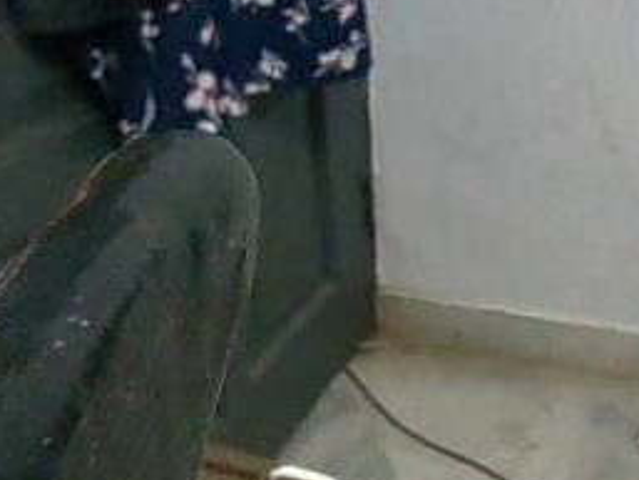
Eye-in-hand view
The picture puts the surface at (108, 227) at a depth of 7.9cm.
Straight-line distance, the surface at (510, 438) to the surface at (130, 182): 123.0cm.
The picture puts the surface at (175, 272) at a depth of 8.0cm.
From the surface at (175, 272) to the surface at (217, 185) it is 1.4cm.
Of the two, the surface at (510, 438) and the surface at (85, 257), the one nearest the camera is the surface at (85, 257).
The camera sees the surface at (217, 185) at a depth of 9.2cm.
Seen from the camera, the surface at (103, 431) lies at a depth of 7.0cm.
